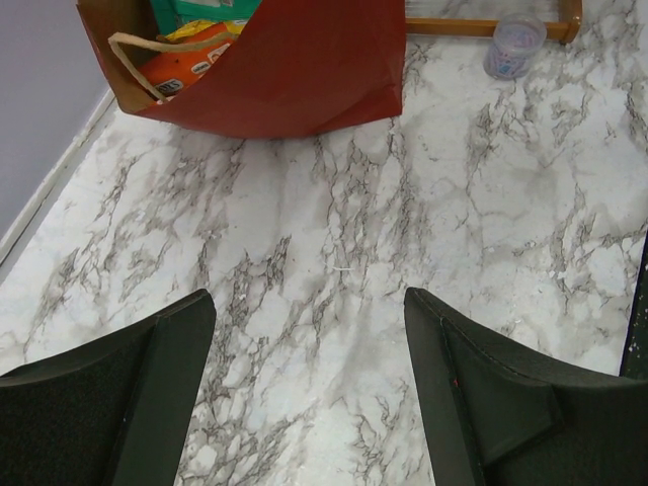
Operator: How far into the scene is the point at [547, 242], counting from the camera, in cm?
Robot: The camera is 44.5 cm from the point at [547, 242].
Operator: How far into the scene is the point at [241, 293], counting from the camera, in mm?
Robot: It's about 464 mm away.
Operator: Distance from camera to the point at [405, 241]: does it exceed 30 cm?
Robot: Yes.
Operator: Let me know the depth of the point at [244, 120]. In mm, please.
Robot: Somewhere near 390 mm.
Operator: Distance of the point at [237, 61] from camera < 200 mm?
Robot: No.
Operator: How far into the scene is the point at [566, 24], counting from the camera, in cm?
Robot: Somewhere near 50.5 cm.
